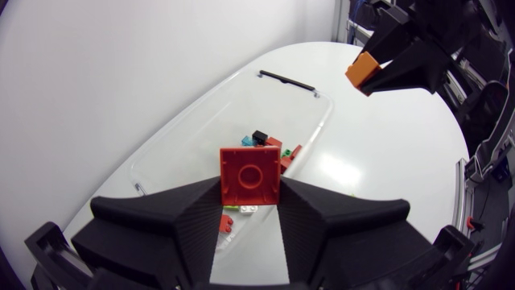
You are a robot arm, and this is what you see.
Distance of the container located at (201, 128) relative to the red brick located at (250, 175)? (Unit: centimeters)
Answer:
22.5cm
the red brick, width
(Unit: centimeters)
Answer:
3.0cm
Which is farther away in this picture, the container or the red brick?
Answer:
the container
